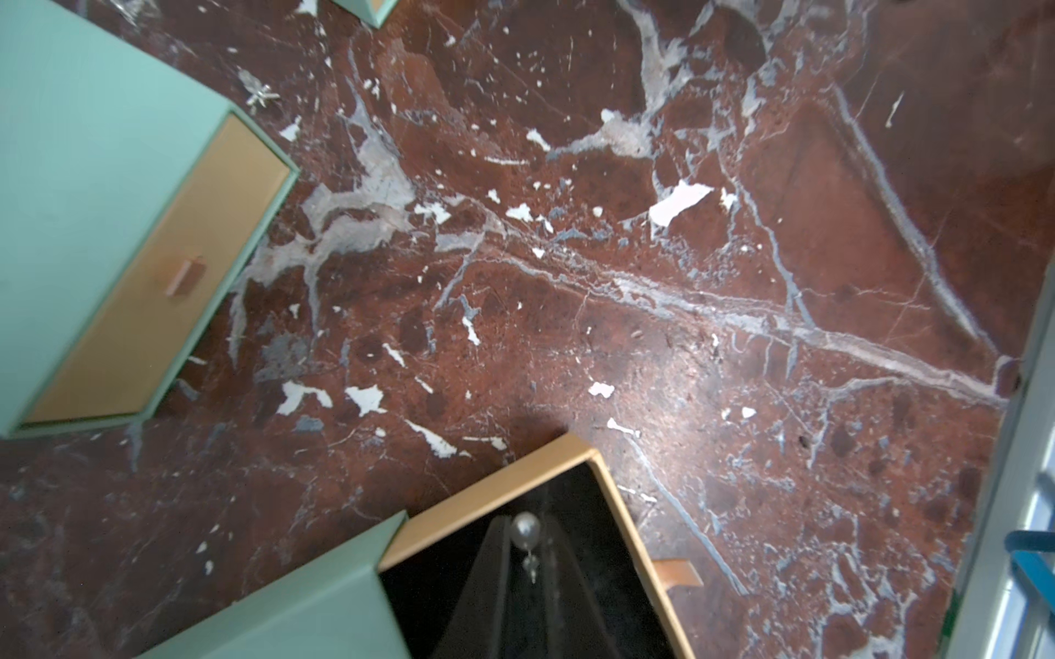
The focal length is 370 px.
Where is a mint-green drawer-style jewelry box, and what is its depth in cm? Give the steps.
Position in the image: (148, 182)
Opposite edges: (149, 56), (149, 415)
Size in pixels = 415 - 56 = 359 px
Actual size ≈ 9.7 cm
Depth = focal length · actual size / size in pixels = 370 · 9.7 / 359 = 10.0 cm
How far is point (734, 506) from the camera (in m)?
0.132
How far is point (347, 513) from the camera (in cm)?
12.2
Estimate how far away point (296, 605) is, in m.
0.087
